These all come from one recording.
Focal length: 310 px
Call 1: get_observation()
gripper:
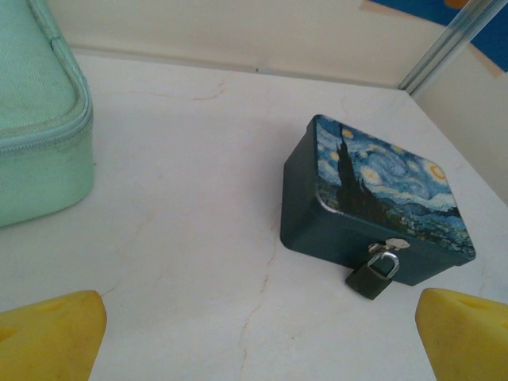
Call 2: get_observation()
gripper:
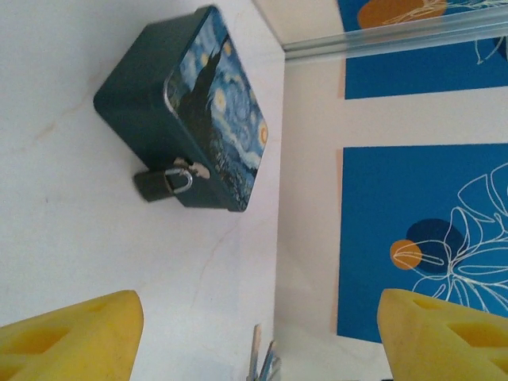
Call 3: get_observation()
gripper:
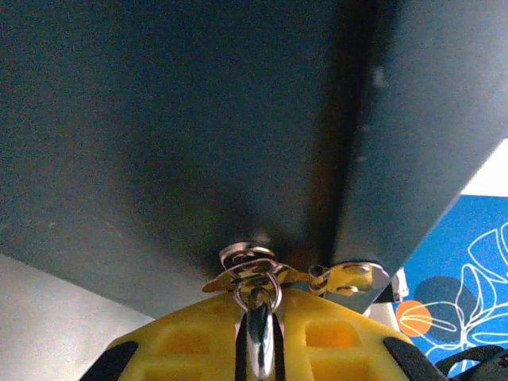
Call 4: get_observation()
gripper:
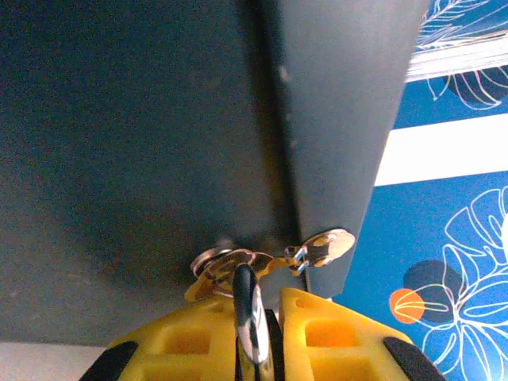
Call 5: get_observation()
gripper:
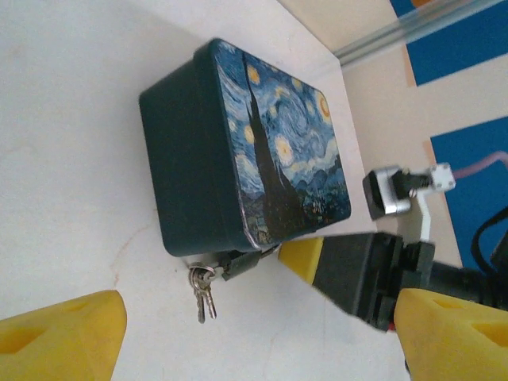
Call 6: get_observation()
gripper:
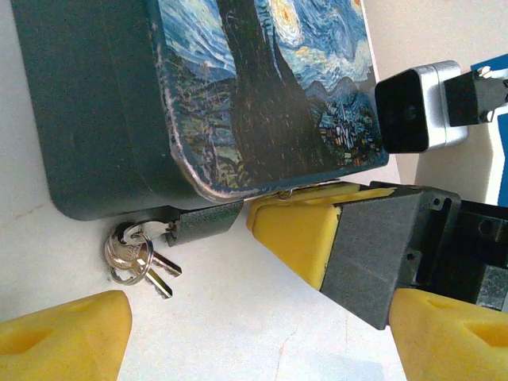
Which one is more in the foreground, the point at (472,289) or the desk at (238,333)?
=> point at (472,289)
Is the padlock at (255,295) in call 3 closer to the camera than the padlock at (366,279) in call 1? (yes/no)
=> Yes
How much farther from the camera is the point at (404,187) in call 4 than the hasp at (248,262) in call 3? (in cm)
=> 53.7
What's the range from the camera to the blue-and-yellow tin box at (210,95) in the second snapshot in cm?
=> 27.8
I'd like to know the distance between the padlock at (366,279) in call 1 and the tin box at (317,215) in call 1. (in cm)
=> 9.1
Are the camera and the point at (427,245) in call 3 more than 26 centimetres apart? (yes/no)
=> Yes
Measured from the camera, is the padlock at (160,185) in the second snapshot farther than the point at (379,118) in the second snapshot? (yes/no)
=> No
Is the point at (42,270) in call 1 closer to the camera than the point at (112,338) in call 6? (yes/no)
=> No
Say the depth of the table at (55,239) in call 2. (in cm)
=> 22.6
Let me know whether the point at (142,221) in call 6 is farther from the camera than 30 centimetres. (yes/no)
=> No
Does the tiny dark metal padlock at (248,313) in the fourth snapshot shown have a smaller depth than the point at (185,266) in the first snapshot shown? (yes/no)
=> Yes
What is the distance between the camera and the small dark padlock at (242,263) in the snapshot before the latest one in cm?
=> 24.6
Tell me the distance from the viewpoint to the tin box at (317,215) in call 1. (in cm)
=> 25.8
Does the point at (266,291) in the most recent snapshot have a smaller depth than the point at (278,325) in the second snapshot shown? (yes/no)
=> Yes
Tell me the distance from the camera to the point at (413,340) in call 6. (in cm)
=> 8.2
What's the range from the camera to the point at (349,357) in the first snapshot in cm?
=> 26.2
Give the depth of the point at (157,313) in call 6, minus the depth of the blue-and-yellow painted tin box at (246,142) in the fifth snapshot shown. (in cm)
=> -4.9
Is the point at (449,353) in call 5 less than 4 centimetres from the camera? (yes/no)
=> No
